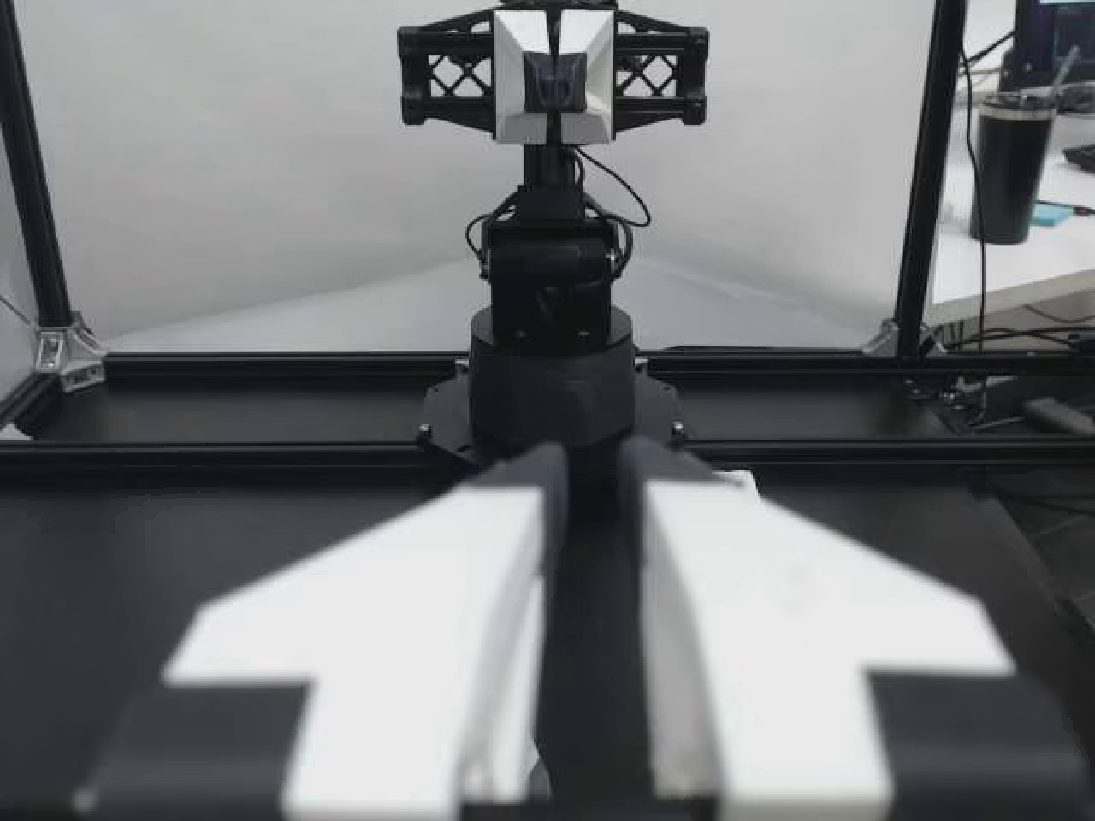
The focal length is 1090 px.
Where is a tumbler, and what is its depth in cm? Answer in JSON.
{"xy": [1015, 161], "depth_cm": 116.8}
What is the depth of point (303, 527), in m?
0.682
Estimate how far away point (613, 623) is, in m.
0.597
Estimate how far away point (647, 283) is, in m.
1.009
